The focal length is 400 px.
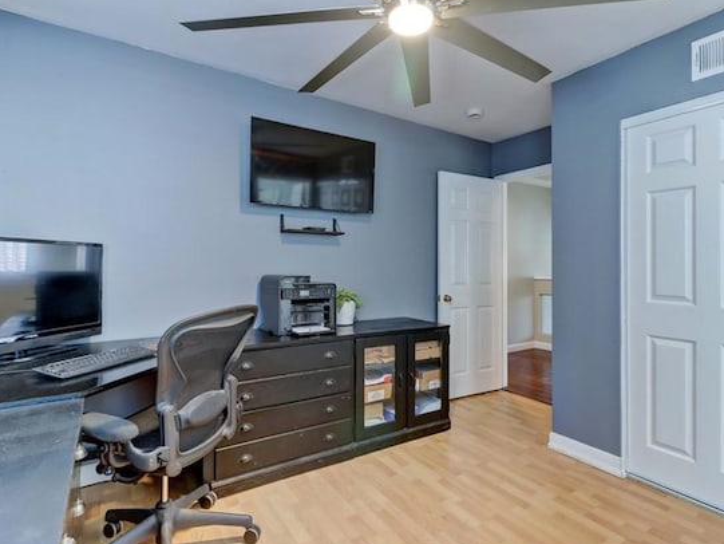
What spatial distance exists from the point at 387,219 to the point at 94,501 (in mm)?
2639

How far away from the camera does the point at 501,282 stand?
156 inches

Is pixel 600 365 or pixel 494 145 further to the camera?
pixel 494 145

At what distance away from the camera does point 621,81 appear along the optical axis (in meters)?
2.36

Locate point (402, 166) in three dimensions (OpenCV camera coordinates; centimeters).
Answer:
(36, -93, 354)

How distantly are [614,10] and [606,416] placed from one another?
2.27 metres

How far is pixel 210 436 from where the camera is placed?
5.89ft

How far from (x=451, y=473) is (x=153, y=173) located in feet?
8.36

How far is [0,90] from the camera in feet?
7.10

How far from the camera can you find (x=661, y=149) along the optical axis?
2.16m

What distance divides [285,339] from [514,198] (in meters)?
4.27

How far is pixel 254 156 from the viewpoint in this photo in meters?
2.77

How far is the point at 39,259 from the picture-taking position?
2014mm

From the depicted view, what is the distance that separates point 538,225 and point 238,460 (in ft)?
16.9

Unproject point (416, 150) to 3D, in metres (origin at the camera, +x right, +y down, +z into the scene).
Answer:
(0.50, -1.09, 3.62)

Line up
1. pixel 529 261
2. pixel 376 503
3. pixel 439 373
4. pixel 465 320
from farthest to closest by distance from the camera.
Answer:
pixel 529 261, pixel 465 320, pixel 439 373, pixel 376 503

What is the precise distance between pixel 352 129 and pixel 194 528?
2.78m

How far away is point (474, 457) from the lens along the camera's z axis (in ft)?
8.46

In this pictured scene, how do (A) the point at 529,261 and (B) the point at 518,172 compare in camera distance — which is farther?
(A) the point at 529,261

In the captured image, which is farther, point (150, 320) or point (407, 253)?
point (407, 253)

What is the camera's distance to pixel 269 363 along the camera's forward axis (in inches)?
92.7

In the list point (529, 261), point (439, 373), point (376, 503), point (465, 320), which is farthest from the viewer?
point (529, 261)

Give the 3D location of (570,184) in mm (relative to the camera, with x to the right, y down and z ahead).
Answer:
(1421, -596, 2669)
